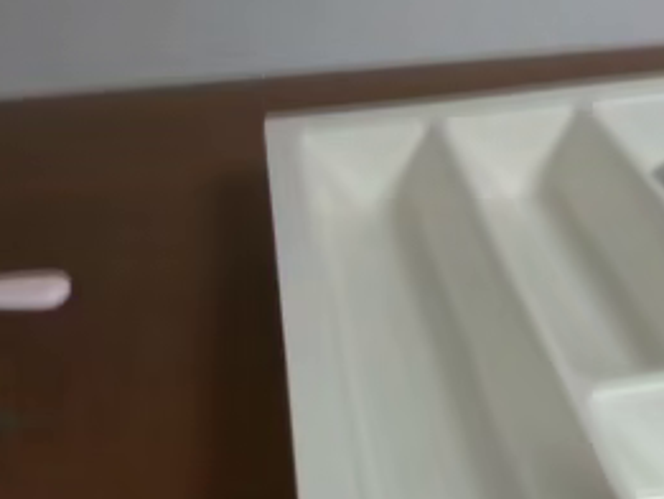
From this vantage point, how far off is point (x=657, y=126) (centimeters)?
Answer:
45.1 centimeters.
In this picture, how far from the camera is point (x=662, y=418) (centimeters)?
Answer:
27.7 centimeters.
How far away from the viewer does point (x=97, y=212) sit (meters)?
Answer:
0.470 meters.
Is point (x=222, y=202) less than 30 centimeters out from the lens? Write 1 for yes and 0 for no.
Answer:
0
